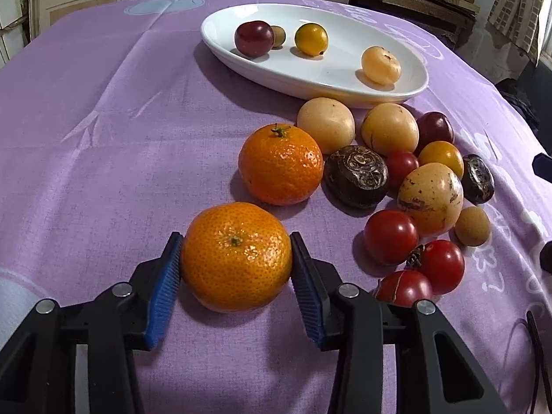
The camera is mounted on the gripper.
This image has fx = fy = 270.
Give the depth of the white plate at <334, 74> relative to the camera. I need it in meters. 0.255 m
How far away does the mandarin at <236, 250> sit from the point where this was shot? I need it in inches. 3.7 in
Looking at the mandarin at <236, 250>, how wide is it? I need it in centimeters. 4.3 cm
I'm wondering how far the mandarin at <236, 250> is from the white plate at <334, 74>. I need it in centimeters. 22.9 cm
